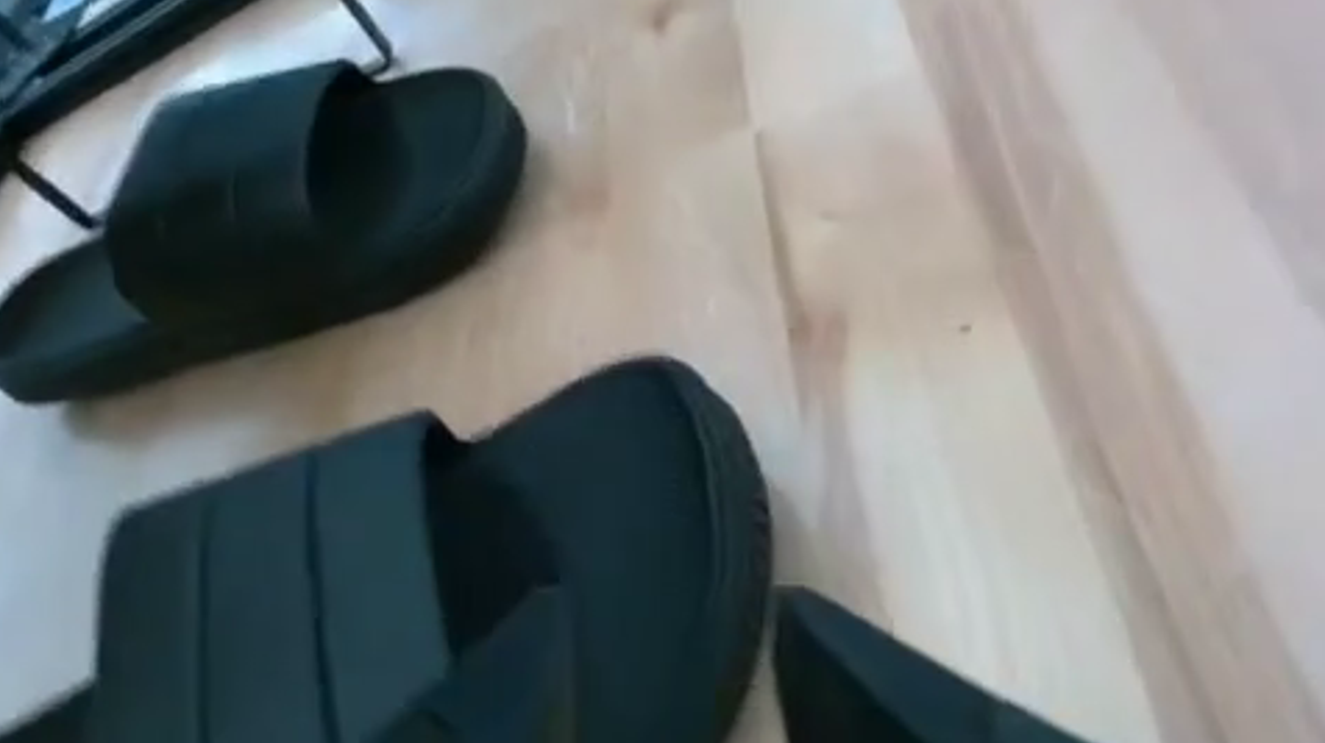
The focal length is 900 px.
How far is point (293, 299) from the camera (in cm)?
29.6
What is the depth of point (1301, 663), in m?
0.137
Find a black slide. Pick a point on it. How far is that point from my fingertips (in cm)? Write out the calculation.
Where the fingertips would meet: pixel (672, 618), depth ≈ 11.0 cm
Black slide: pixel (318, 182), depth ≈ 29.5 cm
Ahead = object depth - fingertip depth = 29.5 - 11.0 = 18.5 cm
Right of the fingertips ≈ -9.9 cm
Down from the fingertips ≈ -11.1 cm
Total distance = √(ahead² + right² + down²) = √(18.5² + (-9.9)² + (-11.1)²) = 23.7 cm
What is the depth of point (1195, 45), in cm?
20.5
